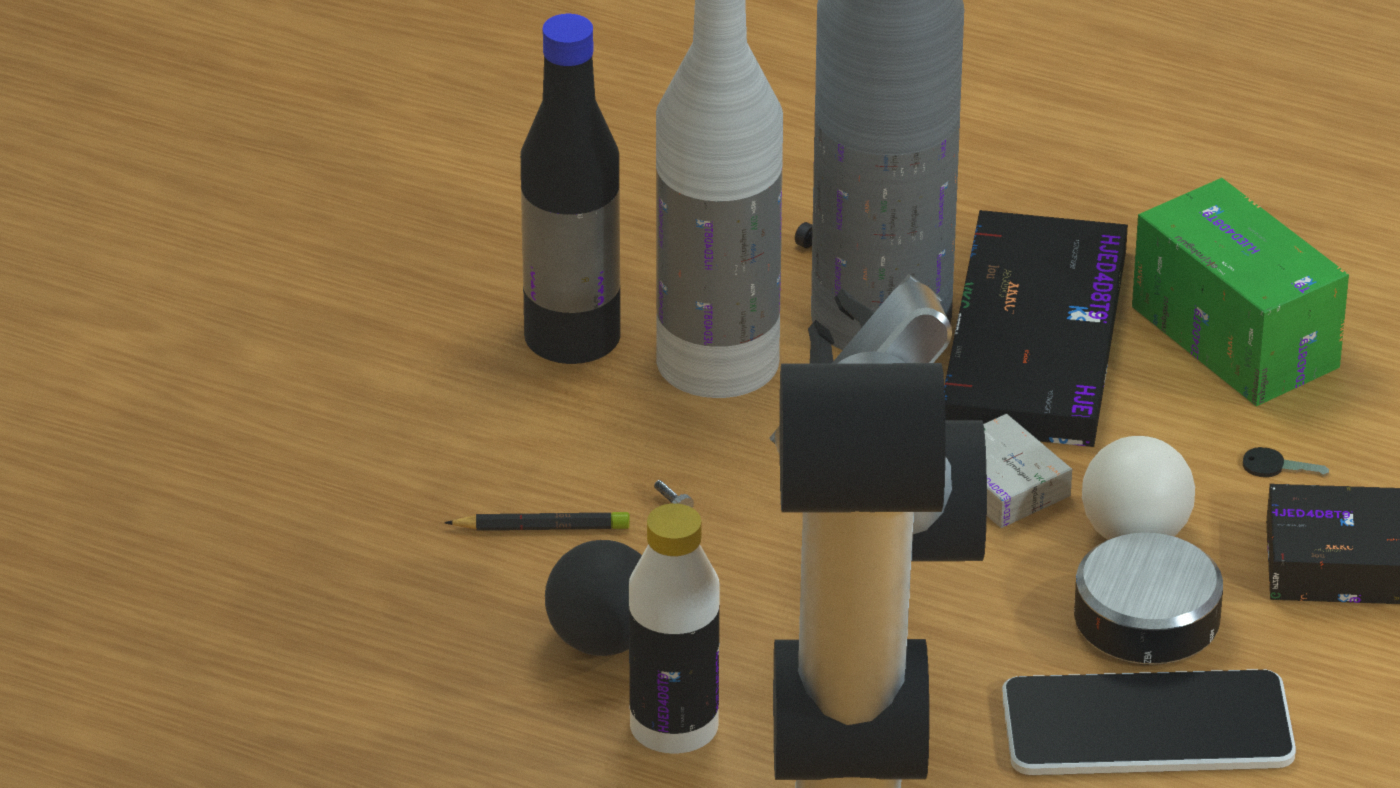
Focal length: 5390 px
(1) Under 7 m from the camera, the box at [1021, 473]?
[1] No
[2] Yes
Solution: 2
(2) So how far away from us is the bottle at [674, 636] in this picture?
[1] 1.79 m
[2] 8.36 m
[3] 2.99 m
[4] 5.00 m
Solution: 3
(3) Say the depth of the ball at [592, 596].
[1] 6.03 m
[2] 11.86 m
[3] 1.56 m
[4] 3.07 m
Solution: 4
(4) what depth is point [1144, 673] at
[1] 4.62 m
[2] 3.09 m
Solution: 2
(5) In terms of distance from the camera, does point [759, 634] exceed point [1057, 26]?
[1] Yes
[2] No
Solution: 2
(6) Estimate depth: point [529, 437].
[1] 1.50 m
[2] 3.27 m
Solution: 2
